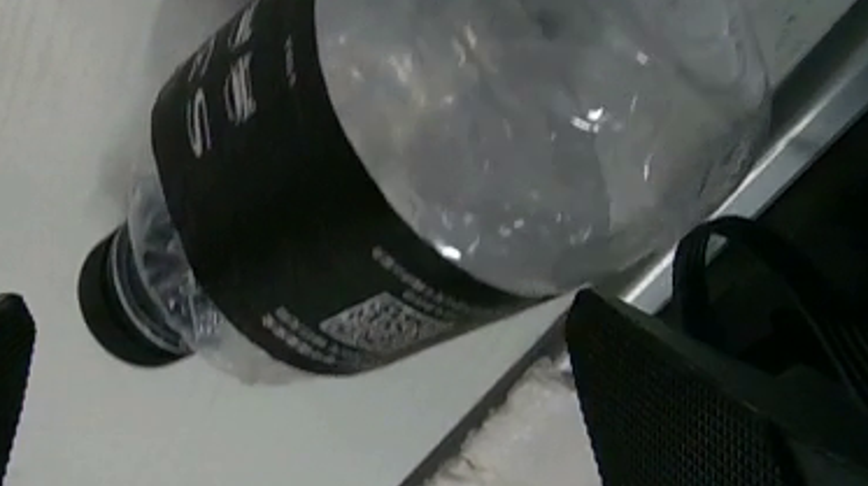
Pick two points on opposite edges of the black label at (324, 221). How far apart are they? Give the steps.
Physical size ≈ 5.6 cm
Edges: (213, 34), (404, 354)
Size in pixels = √((404 - 213)² + (354 - 34)²) = 373 px
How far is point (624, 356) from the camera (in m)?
0.128
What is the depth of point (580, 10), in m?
0.108
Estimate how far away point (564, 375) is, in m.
0.222
